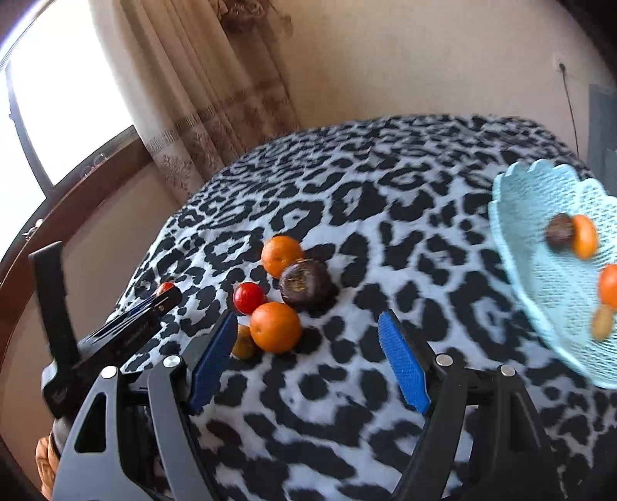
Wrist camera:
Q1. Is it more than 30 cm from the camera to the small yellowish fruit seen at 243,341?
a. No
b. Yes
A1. a. No

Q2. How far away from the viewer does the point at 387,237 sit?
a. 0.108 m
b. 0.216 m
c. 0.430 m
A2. b. 0.216 m

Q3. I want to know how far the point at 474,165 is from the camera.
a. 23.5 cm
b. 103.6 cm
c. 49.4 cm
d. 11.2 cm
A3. a. 23.5 cm

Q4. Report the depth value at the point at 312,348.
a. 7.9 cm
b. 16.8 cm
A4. b. 16.8 cm

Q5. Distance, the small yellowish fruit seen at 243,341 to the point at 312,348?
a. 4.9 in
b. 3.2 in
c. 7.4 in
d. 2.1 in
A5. d. 2.1 in

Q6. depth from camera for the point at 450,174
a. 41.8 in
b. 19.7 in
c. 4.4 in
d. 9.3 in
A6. d. 9.3 in

